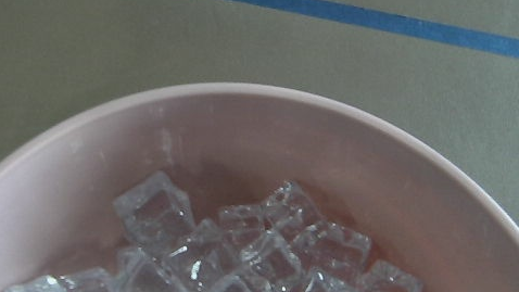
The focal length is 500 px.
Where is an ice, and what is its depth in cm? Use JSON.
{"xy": [153, 211], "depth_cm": 20.1}
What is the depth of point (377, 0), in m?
0.26
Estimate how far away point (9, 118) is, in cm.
25.1
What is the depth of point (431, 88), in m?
0.25
